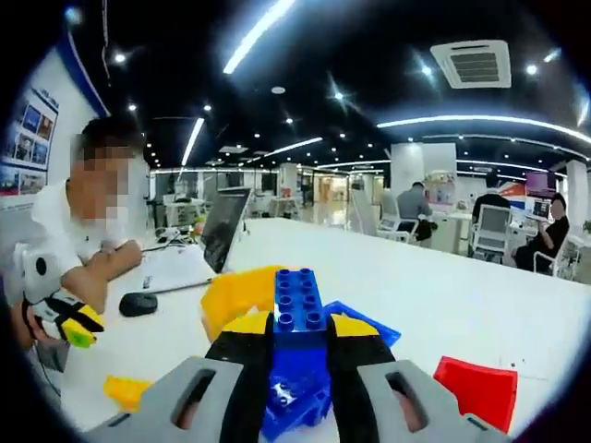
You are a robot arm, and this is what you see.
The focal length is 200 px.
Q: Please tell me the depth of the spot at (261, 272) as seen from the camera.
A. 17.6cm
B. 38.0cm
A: B
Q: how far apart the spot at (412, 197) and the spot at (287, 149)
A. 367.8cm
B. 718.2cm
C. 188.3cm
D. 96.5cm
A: A
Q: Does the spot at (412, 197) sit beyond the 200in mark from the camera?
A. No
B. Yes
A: A
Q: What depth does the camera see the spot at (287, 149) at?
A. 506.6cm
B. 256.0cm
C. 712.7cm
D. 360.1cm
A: A
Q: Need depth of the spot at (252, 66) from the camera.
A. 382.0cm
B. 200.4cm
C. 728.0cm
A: B
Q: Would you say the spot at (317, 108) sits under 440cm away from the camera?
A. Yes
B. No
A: A
